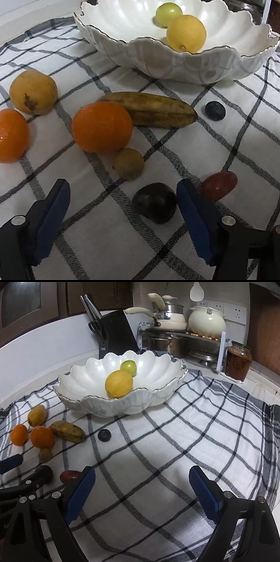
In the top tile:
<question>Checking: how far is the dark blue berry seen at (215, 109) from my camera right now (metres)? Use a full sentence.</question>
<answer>The camera sees the dark blue berry seen at (215, 109) at a depth of 0.176 metres.</answer>
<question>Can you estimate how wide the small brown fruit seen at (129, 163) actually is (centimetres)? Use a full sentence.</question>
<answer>From the image, the width of the small brown fruit seen at (129, 163) is estimated at 2.3 centimetres.</answer>
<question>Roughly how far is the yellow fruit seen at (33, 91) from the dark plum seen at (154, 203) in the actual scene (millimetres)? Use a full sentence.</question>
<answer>The Euclidean distance from the yellow fruit seen at (33, 91) to the dark plum seen at (154, 203) measures 143 millimetres.</answer>
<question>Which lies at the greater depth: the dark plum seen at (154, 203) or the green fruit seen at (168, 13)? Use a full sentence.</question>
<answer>Between the dark plum seen at (154, 203) and the green fruit seen at (168, 13), the object deeper in the scene is the green fruit.</answer>
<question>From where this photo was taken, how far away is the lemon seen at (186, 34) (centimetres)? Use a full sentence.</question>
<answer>The camera sees the lemon seen at (186, 34) at a depth of 21.4 centimetres.</answer>
